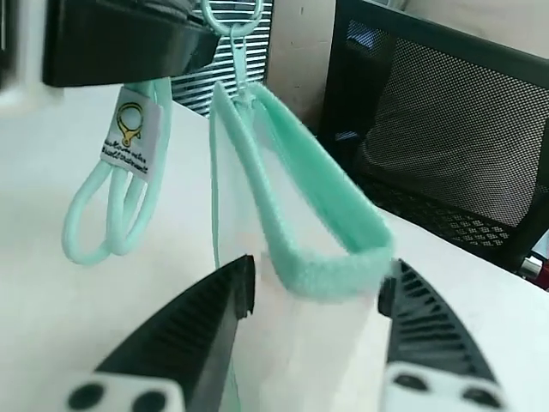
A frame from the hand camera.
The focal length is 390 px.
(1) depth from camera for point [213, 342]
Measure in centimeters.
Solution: about 9.1 cm
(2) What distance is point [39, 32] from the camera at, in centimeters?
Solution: about 9.3 cm
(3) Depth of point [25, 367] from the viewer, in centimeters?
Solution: about 27.1 cm
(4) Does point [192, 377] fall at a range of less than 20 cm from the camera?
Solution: yes
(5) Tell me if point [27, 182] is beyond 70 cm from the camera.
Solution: no
